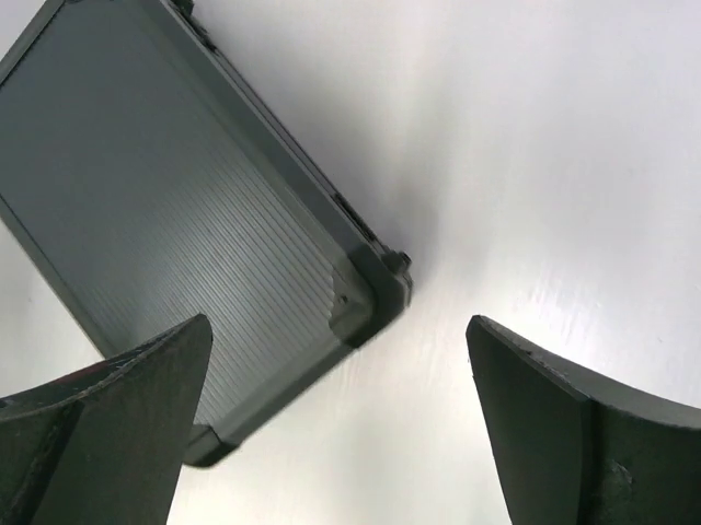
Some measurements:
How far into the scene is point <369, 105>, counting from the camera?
Point <369, 105> sits about 34.7 cm away.
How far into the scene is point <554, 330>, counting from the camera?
Point <554, 330> sits about 33.0 cm away.
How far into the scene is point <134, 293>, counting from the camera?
Point <134, 293> sits about 29.9 cm away.
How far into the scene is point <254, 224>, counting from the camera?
Point <254, 224> sits about 27.5 cm away.
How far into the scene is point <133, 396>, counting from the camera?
Point <133, 396> sits about 9.3 cm away.
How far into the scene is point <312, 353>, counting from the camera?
Point <312, 353> sits about 27.4 cm away.
